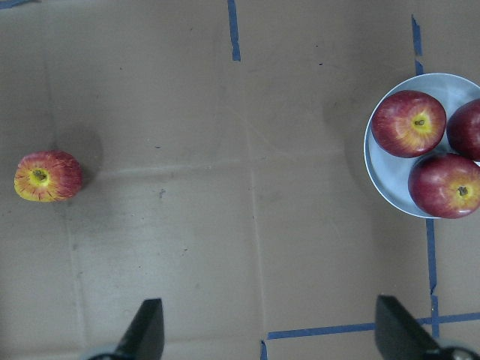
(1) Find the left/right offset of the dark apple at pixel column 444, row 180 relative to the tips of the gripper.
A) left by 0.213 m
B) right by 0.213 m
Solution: B
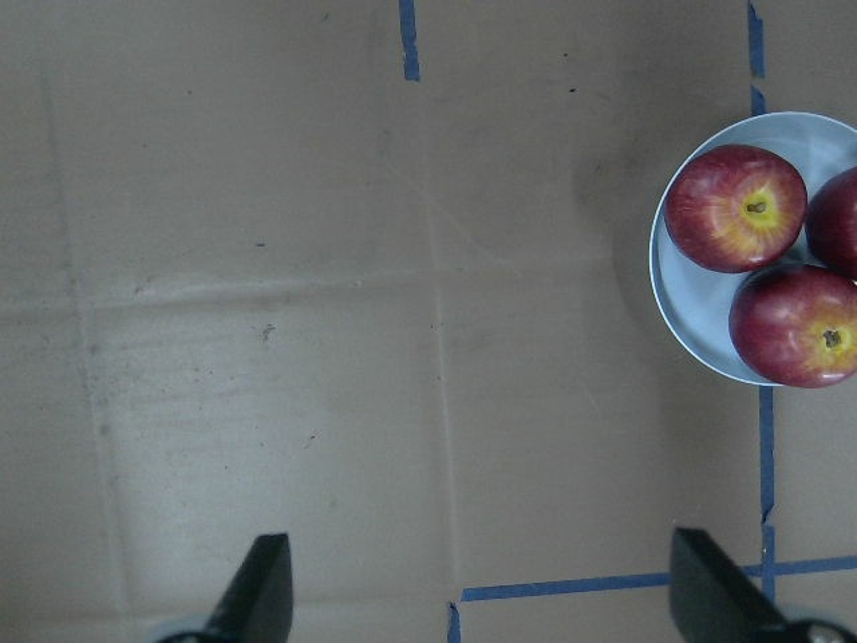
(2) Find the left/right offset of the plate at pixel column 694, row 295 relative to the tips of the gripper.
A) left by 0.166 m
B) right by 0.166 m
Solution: B
